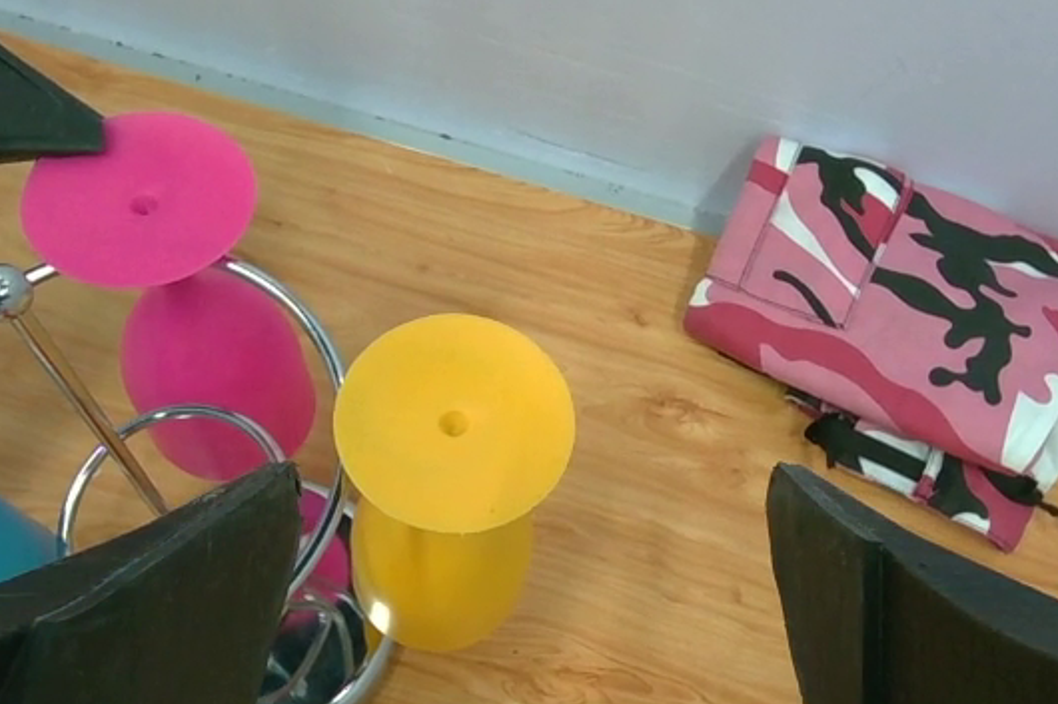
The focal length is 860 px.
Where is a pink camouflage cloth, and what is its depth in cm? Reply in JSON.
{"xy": [935, 320], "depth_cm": 53.2}
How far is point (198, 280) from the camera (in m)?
0.346
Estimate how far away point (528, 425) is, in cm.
27.4
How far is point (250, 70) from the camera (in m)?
0.653
